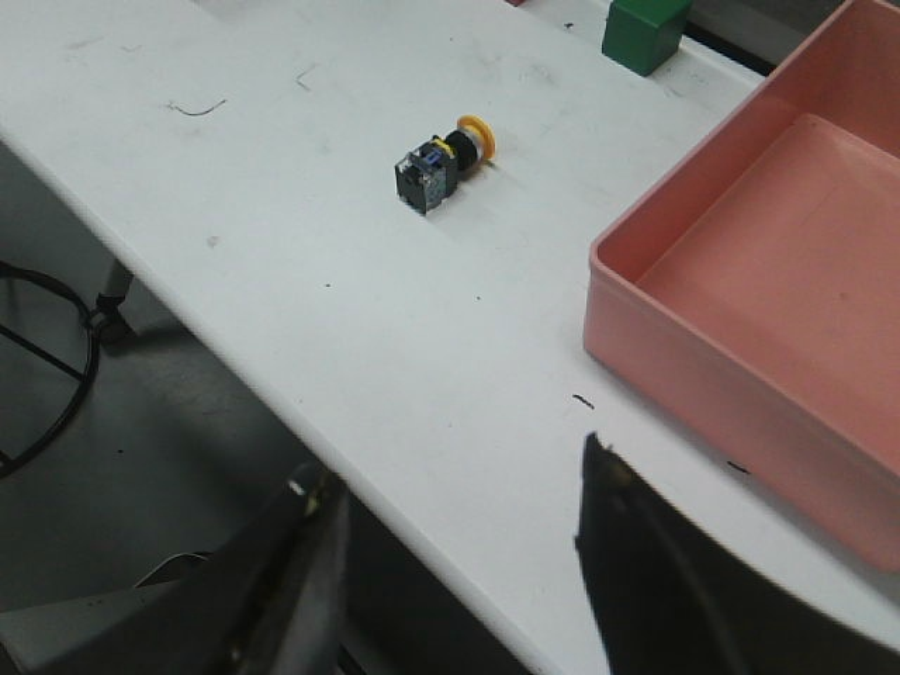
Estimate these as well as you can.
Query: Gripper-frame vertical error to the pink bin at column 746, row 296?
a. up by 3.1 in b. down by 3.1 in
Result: b. down by 3.1 in
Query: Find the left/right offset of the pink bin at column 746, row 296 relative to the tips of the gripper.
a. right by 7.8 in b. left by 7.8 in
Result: a. right by 7.8 in
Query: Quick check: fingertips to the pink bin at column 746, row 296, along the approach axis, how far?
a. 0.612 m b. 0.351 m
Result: b. 0.351 m
